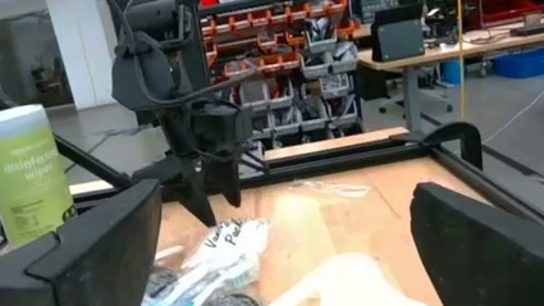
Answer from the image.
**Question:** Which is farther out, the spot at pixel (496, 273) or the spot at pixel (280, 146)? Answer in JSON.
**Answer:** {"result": "spot at pixel (280, 146)"}

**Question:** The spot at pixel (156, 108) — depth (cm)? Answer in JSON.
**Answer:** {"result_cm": 40.9}

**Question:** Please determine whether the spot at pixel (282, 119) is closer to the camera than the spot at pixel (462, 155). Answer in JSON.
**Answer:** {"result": false}

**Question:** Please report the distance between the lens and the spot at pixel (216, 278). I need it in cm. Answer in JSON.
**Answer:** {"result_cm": 44.7}

